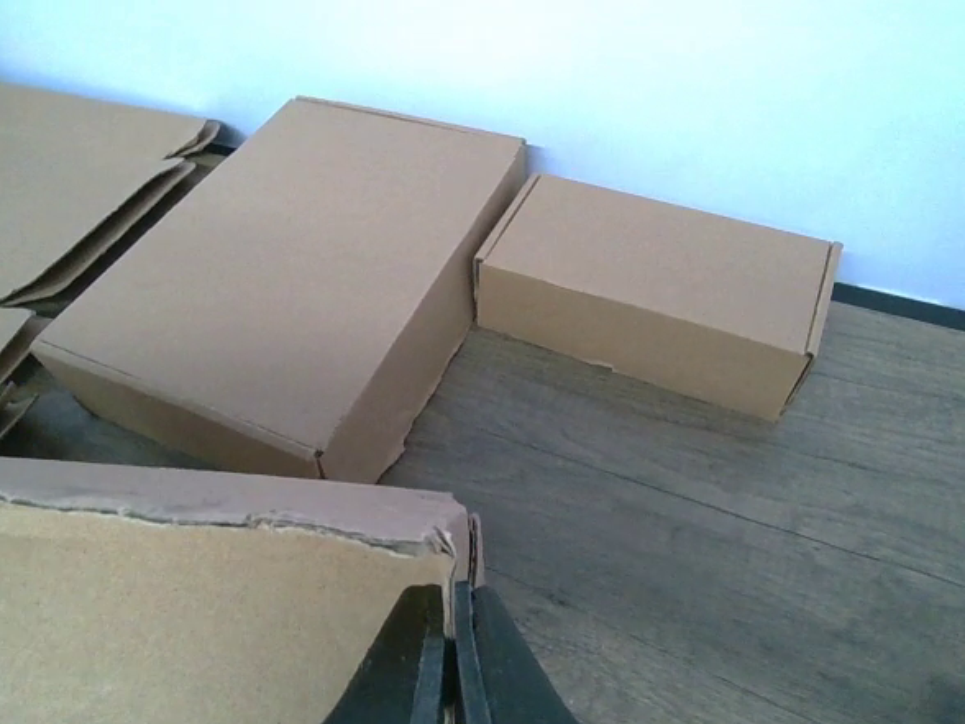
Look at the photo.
Operator: To fix the centring error on the cardboard at (278,332), should the camera be rotated left or right?
Robot: left
Operator: In a list sorted by decreasing x-coordinate, would an object exactly at the image centre come before or after the cardboard at (278,332)?
Robot: before
Operator: Does the part of the box at (699,304) lie within pixel columns width / 2 to width?
Robot: yes
